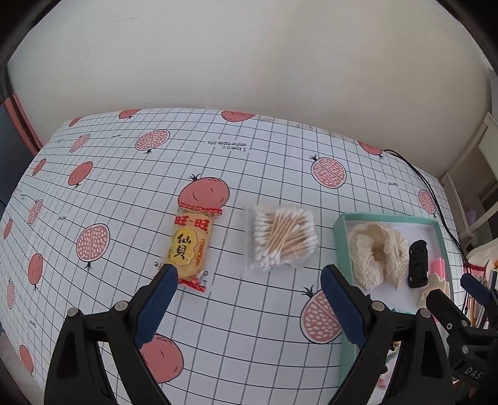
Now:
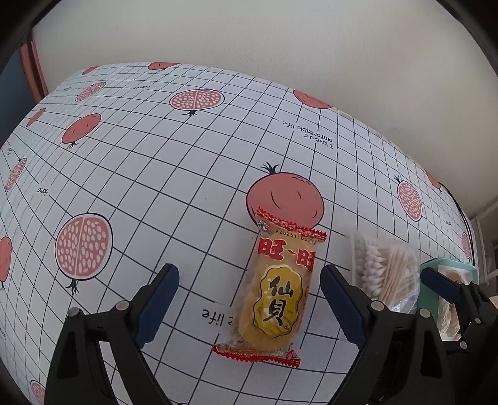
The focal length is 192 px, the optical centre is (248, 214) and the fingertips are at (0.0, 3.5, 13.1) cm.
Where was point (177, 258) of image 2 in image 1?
[142, 237]
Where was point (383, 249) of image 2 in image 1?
[271, 213]
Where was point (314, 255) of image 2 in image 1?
[208, 222]
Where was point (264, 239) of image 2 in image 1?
[177, 216]
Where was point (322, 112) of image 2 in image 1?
[243, 124]
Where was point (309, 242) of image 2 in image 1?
[207, 215]
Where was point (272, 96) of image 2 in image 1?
[203, 123]
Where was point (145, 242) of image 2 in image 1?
[126, 232]
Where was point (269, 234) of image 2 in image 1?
[181, 214]
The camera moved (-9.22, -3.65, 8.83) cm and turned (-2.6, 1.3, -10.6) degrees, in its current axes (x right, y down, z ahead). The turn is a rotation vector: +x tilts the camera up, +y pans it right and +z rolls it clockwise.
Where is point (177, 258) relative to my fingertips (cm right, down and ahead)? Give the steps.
In image 1: (142, 237)
Lens distortion: large, but it has little effect on this depth
Without the rotation = (142, 237) rotated by (2.6, -1.3, 10.6) degrees = (135, 208)
Disparity in y = 208 - 258 = -50 px
Pixels from centre = 208 - 214 = -6 px
Depth = (focal length · move down - pixels from centre · move ahead) / disparity = (192 · (-3.65) - (-6) · 8.83) / (-50) = (-700.8 - (-52.98)) / (-50) = -647.82 / (-50) = 13.0 cm
Right of the camera ≈ -5.2 cm
Down from the camera ≈ 3.2 cm
Offset = (right, down, depth) - fingertips = (-5.2, 3.2, 13.0) - (0.0, 3.5, 13.1) = (-5.2, -0.3, -0.1) cm
Between the fingers? no
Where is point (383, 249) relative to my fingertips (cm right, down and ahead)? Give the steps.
In image 1: (271, 213)
Lens distortion: too large to triangulate
Depth by eye ≈ 12.7 cm
Right of the camera ≈ 11.1 cm
Down from the camera ≈ 2.9 cm
Offset = (right, down, depth) - fingertips = (11.1, 2.9, 12.7) - (0.0, 3.5, 13.1) = (11.1, -0.6, -0.4) cm
Between the fingers? no
